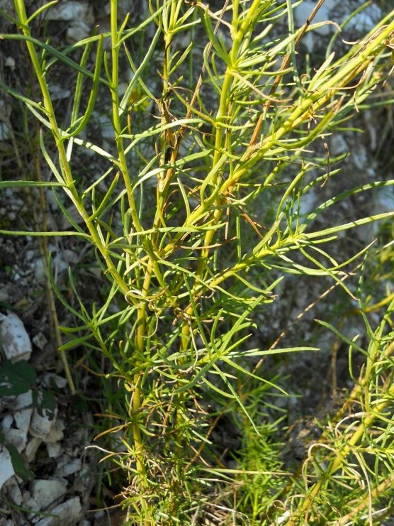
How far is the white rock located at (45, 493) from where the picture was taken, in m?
1.163 m
